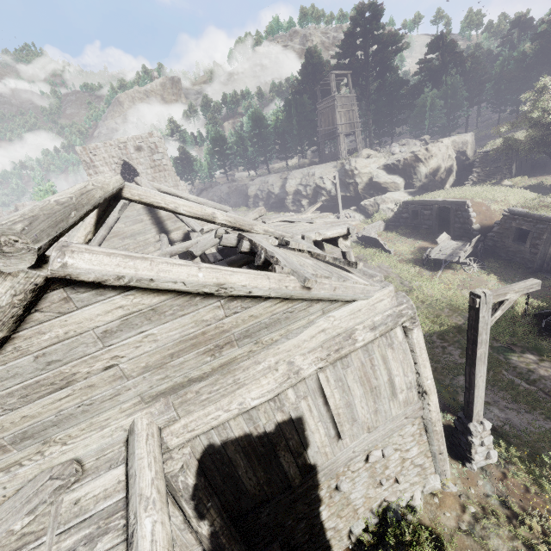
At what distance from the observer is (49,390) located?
334 cm

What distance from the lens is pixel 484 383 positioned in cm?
647

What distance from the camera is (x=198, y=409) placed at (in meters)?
4.18

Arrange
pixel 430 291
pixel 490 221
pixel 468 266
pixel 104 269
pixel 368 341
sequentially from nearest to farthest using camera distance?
1. pixel 104 269
2. pixel 368 341
3. pixel 430 291
4. pixel 468 266
5. pixel 490 221

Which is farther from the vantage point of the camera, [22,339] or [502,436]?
[502,436]

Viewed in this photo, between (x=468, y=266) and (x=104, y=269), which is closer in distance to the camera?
(x=104, y=269)

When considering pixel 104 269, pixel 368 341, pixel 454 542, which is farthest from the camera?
pixel 454 542

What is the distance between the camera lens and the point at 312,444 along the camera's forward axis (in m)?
5.10

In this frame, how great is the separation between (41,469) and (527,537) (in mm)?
9135

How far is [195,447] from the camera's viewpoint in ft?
14.2

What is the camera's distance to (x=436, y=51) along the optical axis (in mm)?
36469

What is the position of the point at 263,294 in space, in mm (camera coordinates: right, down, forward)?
(-177, 274, 3900)

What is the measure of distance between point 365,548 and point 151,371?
6.17 meters

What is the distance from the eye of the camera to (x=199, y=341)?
389 centimetres

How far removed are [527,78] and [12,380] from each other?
46.5m

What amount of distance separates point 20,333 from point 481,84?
183 ft

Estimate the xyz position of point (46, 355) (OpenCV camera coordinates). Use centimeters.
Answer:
(-264, 93, 317)

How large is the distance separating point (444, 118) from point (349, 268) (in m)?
38.9

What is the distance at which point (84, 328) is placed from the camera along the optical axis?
322 centimetres

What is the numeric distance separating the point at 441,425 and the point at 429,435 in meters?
0.35

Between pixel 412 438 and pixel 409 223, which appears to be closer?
pixel 412 438

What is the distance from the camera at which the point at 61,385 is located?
11.1 feet

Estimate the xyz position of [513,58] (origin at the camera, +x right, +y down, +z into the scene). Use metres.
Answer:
(26.07, -23.81, 30.17)
